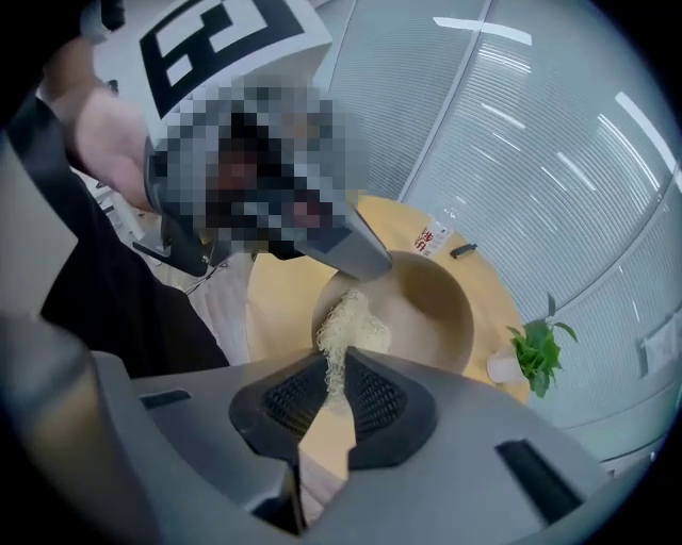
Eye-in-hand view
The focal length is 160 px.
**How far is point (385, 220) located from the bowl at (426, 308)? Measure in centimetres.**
51.0 centimetres

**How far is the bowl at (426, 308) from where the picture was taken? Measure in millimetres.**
135 millimetres

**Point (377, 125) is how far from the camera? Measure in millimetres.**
856 millimetres

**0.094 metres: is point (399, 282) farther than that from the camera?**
Yes

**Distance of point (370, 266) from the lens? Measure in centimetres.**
11.8 centimetres

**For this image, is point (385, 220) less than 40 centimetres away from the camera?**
No

